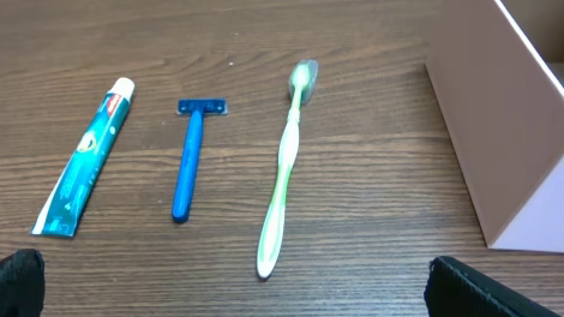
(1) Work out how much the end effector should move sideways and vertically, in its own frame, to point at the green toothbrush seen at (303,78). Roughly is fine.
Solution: Shift 5 cm to the right and 3 cm down.
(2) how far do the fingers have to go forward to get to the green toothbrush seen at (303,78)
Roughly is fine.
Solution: Something like 24 cm.
